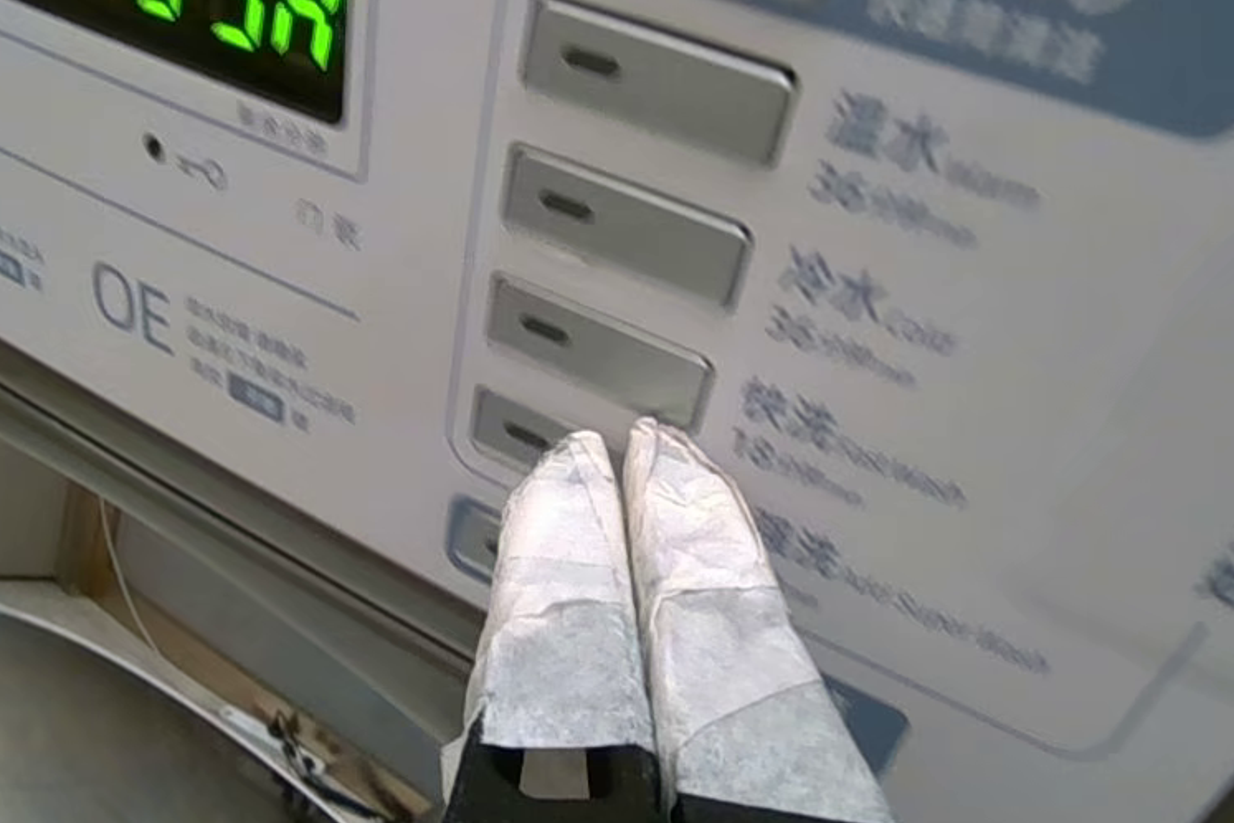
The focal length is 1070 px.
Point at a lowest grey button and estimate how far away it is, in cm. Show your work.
Location: (640, 75)
Edges: (529, 41), (782, 120)
Apparent span = sqrt((782 - 529)^2 + (120 - 41)^2) = 265 px
Real span: about 2.8 cm
Distance from the camera = focal length * real span / apparent span = 1070 * 2.8 / 265 = 11.3 cm
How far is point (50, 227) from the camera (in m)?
0.169
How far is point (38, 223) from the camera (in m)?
0.170
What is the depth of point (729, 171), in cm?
10.8
